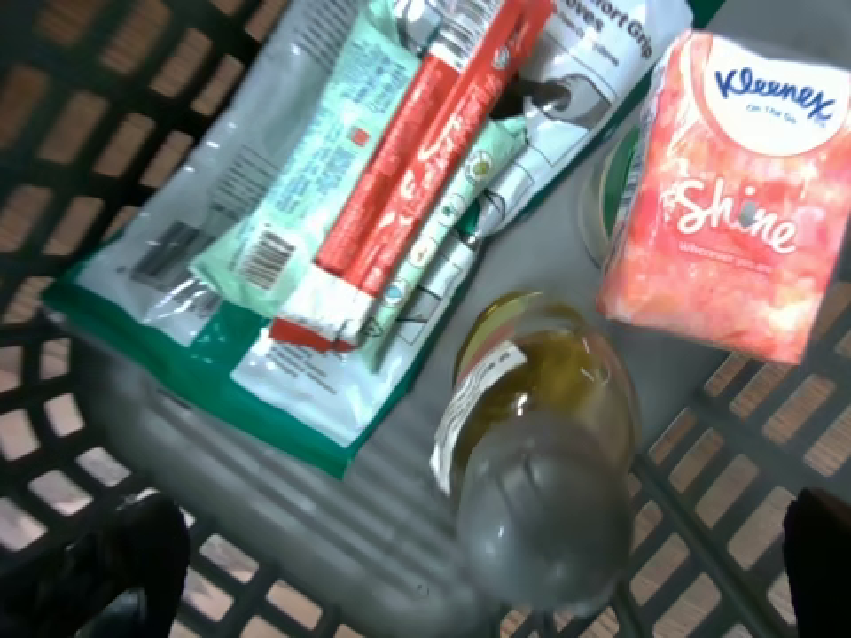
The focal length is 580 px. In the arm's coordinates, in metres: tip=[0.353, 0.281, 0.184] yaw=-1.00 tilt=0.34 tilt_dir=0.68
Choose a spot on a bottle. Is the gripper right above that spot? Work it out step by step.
Bottle: at (539, 427)
Going straight down, the gripper lands at: (482, 517)
Gap right in the picture ≈ 0.009 m
Gap up in the picture ≈ 0.013 m
Picture right, in the arm's axes = (cos(yaw), sin(yaw)) = (cos(-1.00), sin(-1.00)) = (0.540, -0.841)
Picture up, in the arm's axes = (-sin(yaw), cos(yaw)) = (0.841, 0.540)
Move = gap right × picture right + gap up × picture up = 0.009 × (0.540, -0.841) + 0.013 × (0.841, 0.540) = (0.016, -0.001) m
New position = tip + move = (0.353, 0.281) + (0.016, -0.001) = (0.369, 0.280) m
Distance to move = √(0.016² + (-0.001)²) = 0.016 m
Lined up (within 0.02 m)? 0.016 < 0.02, so yes
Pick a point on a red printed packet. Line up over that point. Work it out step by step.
Red printed packet: at (759, 124)
Going straight down, the gripper lands at: (482, 517)
Gap right in the picture ≈ 0.064 m
Gap up in the picture ≈ 0.077 m
Picture right, in the arm's axes = (cos(yaw), sin(yaw)) = (cos(-1.00), sin(-1.00)) = (0.540, -0.841)
Picture up, in the arm's axes = (-sin(yaw), cos(yaw)) = (0.841, 0.540)
Move = gap right × picture right + gap up × picture up = 0.064 × (0.540, -0.841) + 0.077 × (0.841, 0.540) = (0.099, -0.012) m
New position = tip + move = (0.353, 0.281) + (0.099, -0.012) = (0.452, 0.269) m
Distance to move = √(0.099² + (-0.012)²) = 0.100 m
Lined up before the move (within 0.02 m)? 0.100 ≥ 0.02, so no
